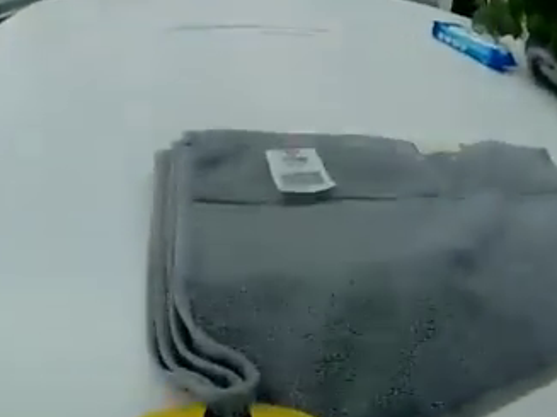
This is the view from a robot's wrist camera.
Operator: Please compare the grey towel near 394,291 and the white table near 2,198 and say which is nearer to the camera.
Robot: The grey towel, by the look of it.
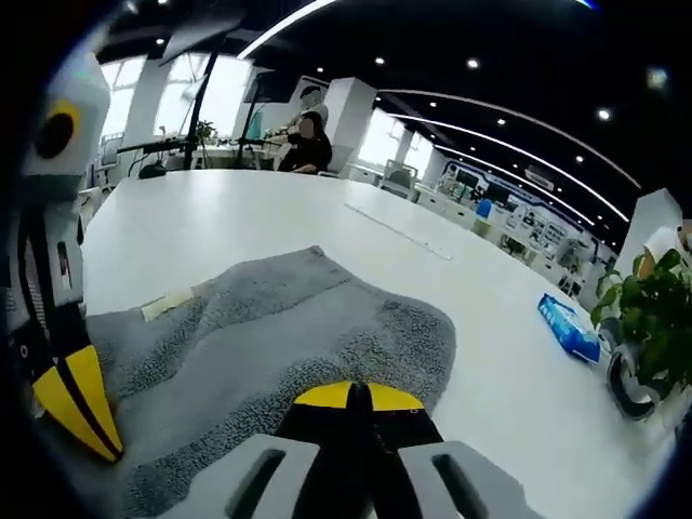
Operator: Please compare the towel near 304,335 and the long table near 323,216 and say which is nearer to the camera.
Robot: The towel, by the look of it.
